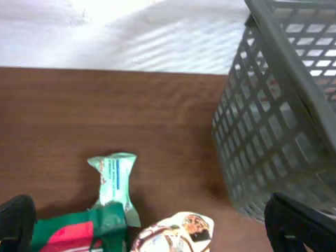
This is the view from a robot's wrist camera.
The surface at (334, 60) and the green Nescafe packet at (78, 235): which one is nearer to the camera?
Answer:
The green Nescafe packet at (78, 235) is in front.
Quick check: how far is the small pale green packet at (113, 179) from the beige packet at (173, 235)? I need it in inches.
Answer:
Straight line: 4.8 in.
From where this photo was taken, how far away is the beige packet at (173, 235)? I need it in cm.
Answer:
Roughly 30.1 cm.
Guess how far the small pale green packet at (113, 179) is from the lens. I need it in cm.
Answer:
The small pale green packet at (113, 179) sits about 35.2 cm away.
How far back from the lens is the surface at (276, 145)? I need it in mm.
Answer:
I'd estimate 247 mm.
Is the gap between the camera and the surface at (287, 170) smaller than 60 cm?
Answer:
Yes.
